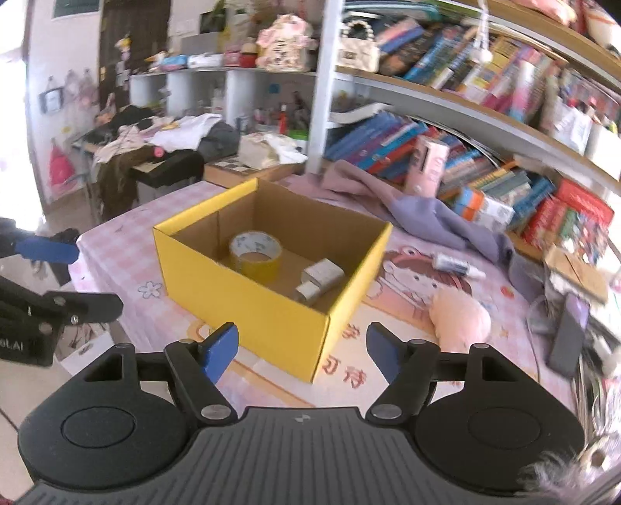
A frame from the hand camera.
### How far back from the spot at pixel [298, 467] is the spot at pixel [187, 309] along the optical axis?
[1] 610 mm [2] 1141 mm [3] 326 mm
[3] 326 mm

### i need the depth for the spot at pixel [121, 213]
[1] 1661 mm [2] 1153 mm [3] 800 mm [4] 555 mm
[3] 800 mm

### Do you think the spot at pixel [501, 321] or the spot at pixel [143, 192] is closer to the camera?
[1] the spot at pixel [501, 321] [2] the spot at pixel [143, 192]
[1] the spot at pixel [501, 321]

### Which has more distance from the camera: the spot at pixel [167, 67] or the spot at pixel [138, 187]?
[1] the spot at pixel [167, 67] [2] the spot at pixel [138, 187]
[1] the spot at pixel [167, 67]

